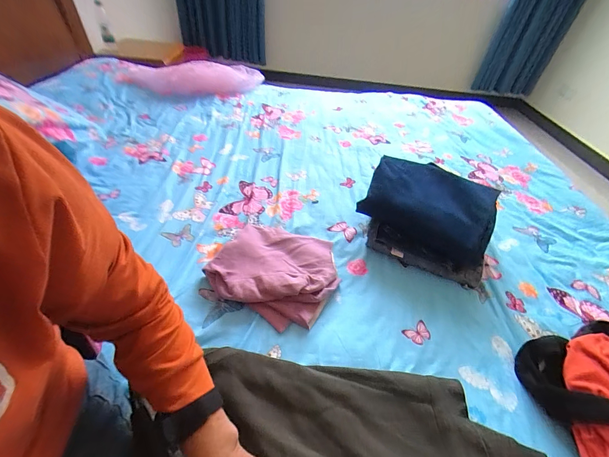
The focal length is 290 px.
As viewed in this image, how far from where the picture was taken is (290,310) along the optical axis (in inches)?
21.94

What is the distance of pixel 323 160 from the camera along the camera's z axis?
1.037 metres

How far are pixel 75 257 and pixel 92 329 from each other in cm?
13.3

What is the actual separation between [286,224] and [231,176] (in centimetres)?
29.7

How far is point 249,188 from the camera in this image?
882mm

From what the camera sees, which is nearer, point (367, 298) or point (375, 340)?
point (375, 340)

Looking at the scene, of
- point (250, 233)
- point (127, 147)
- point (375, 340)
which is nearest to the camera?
point (375, 340)

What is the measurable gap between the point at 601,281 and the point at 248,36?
100.60 inches

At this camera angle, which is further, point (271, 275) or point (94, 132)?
point (94, 132)

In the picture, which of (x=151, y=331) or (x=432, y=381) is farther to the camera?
(x=432, y=381)

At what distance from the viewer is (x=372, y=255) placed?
0.704 metres

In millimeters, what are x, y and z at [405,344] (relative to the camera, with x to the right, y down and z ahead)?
(191, 217, 544)

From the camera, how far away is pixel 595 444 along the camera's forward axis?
41.2cm

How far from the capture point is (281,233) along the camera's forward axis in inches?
27.51

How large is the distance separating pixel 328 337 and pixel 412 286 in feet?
0.784

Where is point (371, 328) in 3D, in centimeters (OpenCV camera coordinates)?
(12.8, 19.3, 55.7)

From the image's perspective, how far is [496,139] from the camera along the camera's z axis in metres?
1.359

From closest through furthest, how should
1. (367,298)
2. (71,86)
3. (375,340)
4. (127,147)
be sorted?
(375,340)
(367,298)
(127,147)
(71,86)

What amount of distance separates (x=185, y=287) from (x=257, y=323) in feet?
0.577

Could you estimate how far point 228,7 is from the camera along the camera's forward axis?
2254 millimetres

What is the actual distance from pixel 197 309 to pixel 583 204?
1.238m

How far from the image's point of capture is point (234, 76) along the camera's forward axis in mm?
1480

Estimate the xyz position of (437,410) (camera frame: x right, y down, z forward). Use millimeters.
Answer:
(204, 279, 443)
